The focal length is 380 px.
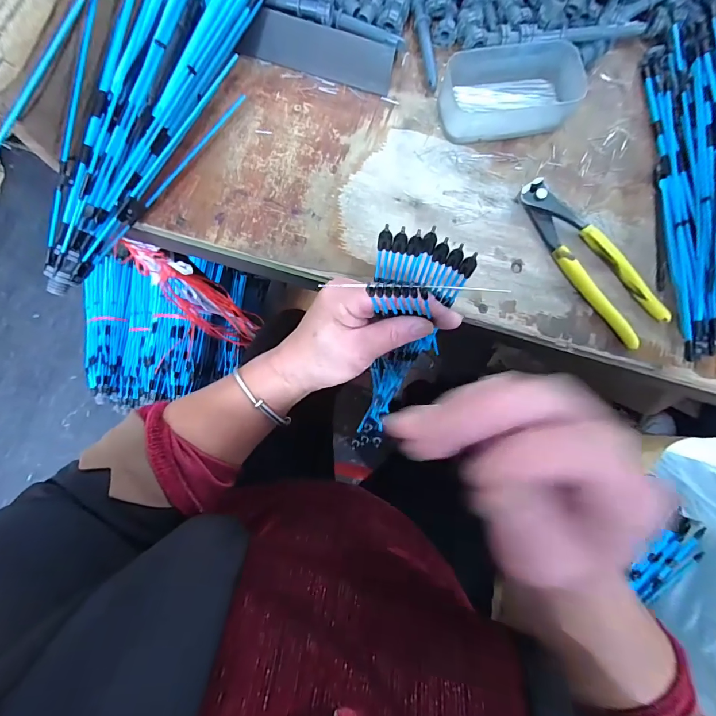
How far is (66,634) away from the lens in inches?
5.59

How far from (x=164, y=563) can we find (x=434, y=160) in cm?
37.2

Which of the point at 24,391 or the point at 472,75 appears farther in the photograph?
the point at 24,391

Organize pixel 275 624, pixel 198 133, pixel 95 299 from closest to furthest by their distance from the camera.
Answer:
1. pixel 275 624
2. pixel 198 133
3. pixel 95 299

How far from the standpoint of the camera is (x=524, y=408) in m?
0.13

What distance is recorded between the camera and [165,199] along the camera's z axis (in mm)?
336

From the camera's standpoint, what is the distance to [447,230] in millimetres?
346

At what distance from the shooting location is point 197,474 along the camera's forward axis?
0.26 meters

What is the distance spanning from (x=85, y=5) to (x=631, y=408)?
104.7 cm

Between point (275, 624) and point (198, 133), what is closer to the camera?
point (275, 624)

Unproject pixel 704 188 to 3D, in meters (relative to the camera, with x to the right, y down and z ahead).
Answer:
(0.301, -0.148, 0.331)

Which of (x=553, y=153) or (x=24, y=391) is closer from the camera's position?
(x=553, y=153)

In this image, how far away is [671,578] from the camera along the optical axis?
0.62 metres

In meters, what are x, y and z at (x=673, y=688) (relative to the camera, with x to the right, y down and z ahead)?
(0.180, 0.188, 0.216)

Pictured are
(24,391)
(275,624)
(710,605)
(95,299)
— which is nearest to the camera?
(275,624)

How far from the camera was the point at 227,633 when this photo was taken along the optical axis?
157 mm

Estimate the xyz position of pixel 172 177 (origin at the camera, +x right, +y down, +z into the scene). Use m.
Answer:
(-0.163, -0.158, 0.334)

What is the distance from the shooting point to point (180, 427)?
10.63 inches

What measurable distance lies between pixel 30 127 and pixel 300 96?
0.705 ft

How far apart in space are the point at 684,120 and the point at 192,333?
0.71m

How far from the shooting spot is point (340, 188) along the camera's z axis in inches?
13.52

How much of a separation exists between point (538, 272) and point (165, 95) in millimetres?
345

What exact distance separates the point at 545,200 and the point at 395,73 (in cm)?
18.8
